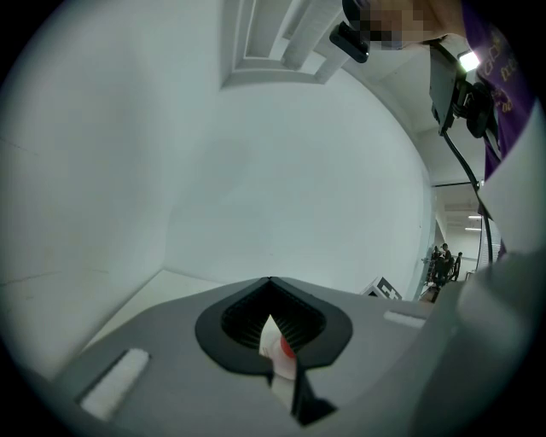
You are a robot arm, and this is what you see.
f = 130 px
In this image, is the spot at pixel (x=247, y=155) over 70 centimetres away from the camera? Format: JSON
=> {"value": false}
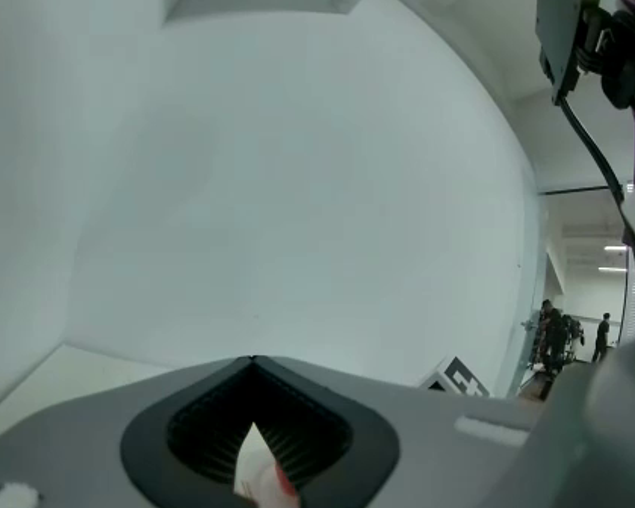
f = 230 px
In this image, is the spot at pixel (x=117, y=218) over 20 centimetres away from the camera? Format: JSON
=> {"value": true}
